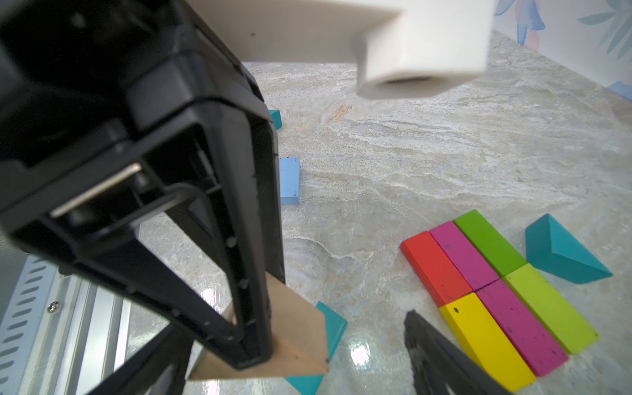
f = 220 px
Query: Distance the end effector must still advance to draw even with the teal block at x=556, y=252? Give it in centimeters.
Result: Close to 9.2 cm.
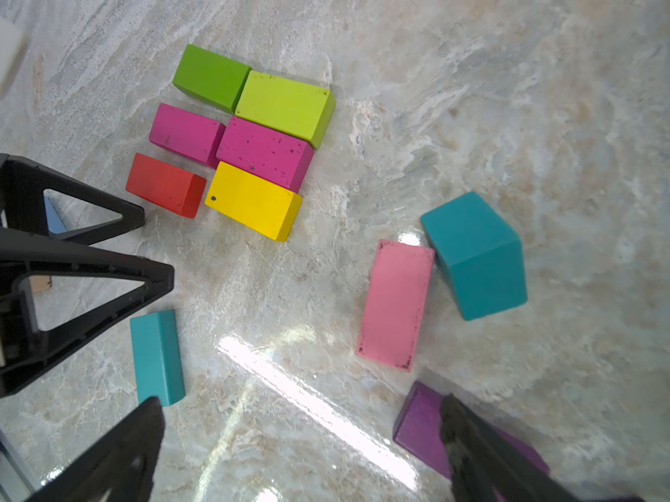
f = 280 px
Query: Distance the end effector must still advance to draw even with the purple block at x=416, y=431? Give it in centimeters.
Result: Close to 2.6 cm.
